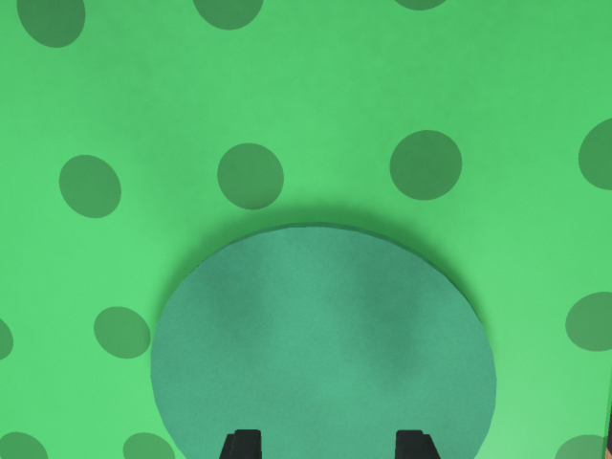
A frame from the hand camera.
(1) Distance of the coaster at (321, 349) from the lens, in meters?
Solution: 0.128 meters
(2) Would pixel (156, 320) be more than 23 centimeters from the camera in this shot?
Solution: Nope
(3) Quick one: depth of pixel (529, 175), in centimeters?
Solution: 11.3 centimeters
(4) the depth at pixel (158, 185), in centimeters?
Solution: 12.4 centimeters
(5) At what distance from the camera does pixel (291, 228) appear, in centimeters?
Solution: 11.9 centimeters
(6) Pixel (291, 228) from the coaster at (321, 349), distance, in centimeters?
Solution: 3.3 centimeters
